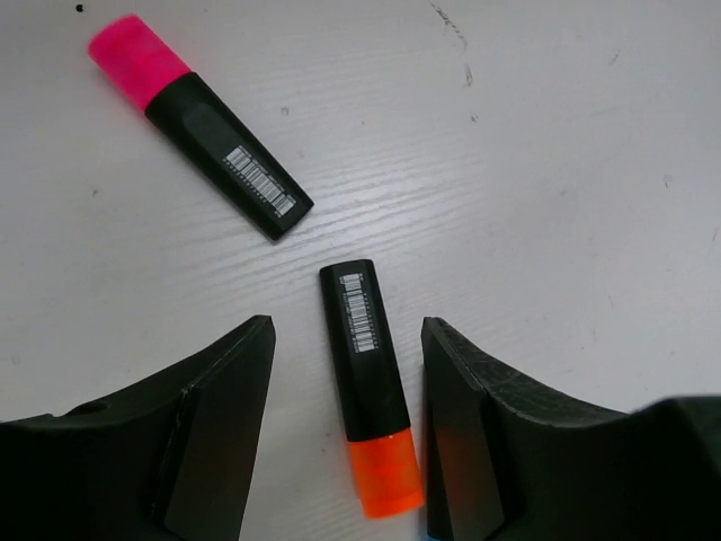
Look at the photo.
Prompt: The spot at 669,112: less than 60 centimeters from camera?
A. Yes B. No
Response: A

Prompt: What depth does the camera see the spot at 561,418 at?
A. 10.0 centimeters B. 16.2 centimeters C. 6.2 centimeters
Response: C

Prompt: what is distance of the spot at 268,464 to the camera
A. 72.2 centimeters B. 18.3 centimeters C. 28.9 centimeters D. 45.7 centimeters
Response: B

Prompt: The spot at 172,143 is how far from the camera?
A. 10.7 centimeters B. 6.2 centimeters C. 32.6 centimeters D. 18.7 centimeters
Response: D

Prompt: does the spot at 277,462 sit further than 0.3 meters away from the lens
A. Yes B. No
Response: B

